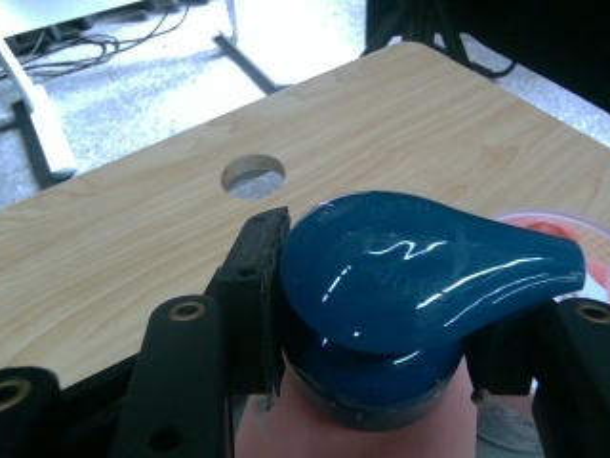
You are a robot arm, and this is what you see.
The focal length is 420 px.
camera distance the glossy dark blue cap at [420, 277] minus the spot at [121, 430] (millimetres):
24
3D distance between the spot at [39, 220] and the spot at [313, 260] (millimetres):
300
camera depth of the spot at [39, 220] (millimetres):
309
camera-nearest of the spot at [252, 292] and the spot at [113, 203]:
spot at [252, 292]
